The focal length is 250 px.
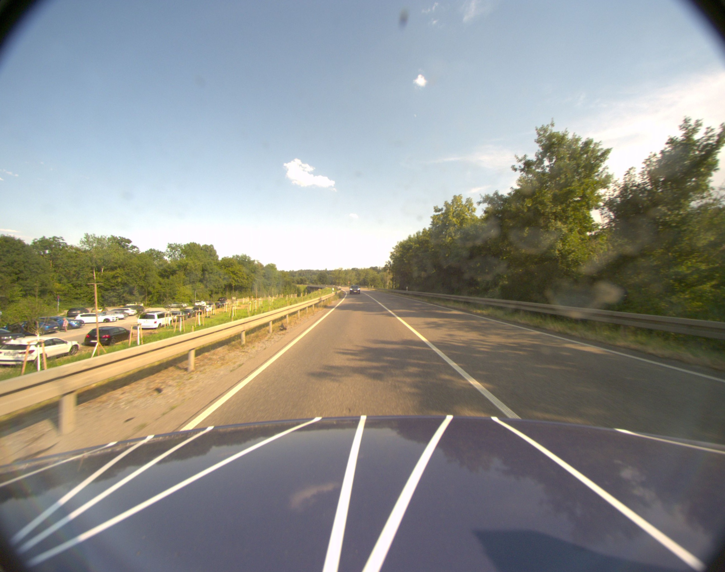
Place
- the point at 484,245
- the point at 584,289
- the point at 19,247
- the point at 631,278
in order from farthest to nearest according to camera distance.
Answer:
the point at 19,247 → the point at 484,245 → the point at 584,289 → the point at 631,278

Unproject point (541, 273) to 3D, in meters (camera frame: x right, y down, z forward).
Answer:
(9.22, -0.80, 13.20)

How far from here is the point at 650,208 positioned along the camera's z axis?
8.02 meters

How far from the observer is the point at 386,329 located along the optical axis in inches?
375

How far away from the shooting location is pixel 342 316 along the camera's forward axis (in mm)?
14113

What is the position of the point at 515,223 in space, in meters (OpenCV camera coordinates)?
(7.93, -3.44, 13.34)

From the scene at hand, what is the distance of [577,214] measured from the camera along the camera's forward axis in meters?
13.3

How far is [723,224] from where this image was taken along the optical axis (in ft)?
25.1

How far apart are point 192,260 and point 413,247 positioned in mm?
71422

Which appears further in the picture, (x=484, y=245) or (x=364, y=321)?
(x=484, y=245)

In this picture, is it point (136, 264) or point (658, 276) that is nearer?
point (658, 276)

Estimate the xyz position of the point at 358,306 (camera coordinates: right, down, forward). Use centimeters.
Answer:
(-41, 139, 1979)

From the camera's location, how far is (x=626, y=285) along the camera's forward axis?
362 inches

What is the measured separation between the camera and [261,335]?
29.2ft

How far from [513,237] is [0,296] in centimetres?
5236

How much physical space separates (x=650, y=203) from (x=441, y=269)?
19725 millimetres

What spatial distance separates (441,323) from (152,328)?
1309 inches

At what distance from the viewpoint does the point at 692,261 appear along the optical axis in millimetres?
7820

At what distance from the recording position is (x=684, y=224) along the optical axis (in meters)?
7.70

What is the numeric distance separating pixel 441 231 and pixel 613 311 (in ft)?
61.4

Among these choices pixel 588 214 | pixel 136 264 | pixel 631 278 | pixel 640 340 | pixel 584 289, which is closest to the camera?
pixel 640 340

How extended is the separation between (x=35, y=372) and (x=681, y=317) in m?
27.1

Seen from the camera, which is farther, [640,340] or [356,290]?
[356,290]
